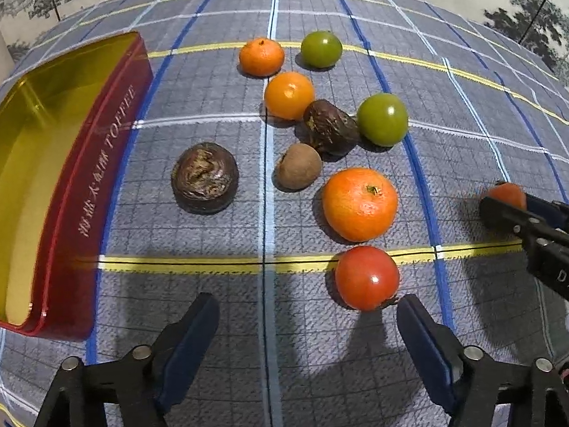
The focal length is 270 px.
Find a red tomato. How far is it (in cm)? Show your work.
Pixel: (366, 273)
Endpoints: (338, 291), (395, 262)
Size in the image = √((395 - 338)² + (291 - 262)²) = 64 px
Actual size ≈ 3.0 cm
Distance from the camera = focal length × actual size / size in the image = 270 × 3.0 / 64 = 12.7 cm
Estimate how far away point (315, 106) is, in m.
0.154
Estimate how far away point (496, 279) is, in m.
0.152
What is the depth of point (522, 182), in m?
0.196
